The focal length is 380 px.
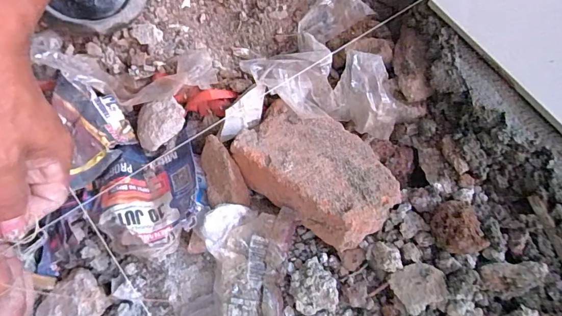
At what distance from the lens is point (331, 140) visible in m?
0.31

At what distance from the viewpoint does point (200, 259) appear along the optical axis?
30.3 centimetres

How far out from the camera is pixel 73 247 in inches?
12.34

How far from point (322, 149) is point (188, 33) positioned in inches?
6.99

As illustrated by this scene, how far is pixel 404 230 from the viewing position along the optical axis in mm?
296

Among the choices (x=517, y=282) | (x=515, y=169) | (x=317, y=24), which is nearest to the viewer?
(x=517, y=282)

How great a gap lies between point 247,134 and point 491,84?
19.7 cm

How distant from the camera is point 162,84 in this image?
320 mm

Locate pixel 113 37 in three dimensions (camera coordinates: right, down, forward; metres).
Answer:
(-0.156, -0.112, 0.355)

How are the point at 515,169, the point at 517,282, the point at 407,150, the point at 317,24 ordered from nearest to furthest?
the point at 517,282 → the point at 515,169 → the point at 407,150 → the point at 317,24

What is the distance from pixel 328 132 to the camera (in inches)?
12.41

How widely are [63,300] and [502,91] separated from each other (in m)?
0.39

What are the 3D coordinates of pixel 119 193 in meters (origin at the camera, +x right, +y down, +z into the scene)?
(-0.123, 0.027, 0.291)

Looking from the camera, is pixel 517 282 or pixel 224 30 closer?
pixel 517 282

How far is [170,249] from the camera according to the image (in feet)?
0.99

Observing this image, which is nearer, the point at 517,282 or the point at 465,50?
the point at 517,282

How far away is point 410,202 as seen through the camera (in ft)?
0.99

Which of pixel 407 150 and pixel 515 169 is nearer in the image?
pixel 515 169

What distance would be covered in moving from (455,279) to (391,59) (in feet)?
0.63

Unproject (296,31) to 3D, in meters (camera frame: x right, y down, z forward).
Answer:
(0.015, -0.124, 0.373)

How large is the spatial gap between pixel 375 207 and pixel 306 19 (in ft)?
0.66

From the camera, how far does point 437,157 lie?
31.1 centimetres

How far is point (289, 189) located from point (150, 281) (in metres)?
0.13
